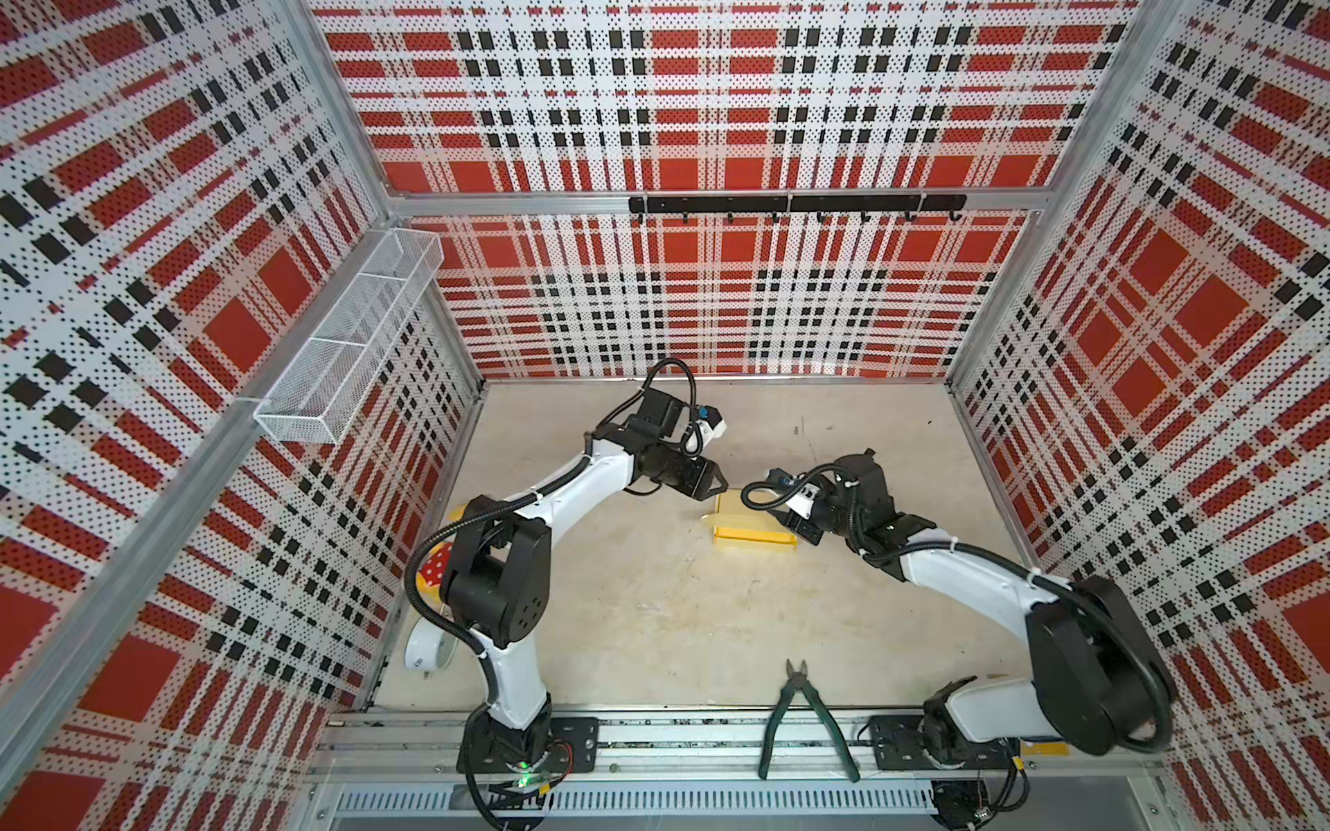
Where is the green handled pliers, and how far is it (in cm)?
(796, 680), 80.3 cm
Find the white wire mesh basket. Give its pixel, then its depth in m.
(356, 334), 0.781 m
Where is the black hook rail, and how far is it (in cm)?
(640, 208), 90.1 cm
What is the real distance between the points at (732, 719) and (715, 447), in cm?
41.9
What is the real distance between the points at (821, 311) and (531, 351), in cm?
69.2
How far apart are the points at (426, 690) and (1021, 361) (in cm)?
124.5
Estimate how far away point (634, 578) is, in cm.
91.9
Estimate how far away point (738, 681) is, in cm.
80.6
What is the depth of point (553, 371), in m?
1.270
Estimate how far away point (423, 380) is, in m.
1.065
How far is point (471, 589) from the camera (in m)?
0.503
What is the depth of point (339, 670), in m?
0.800
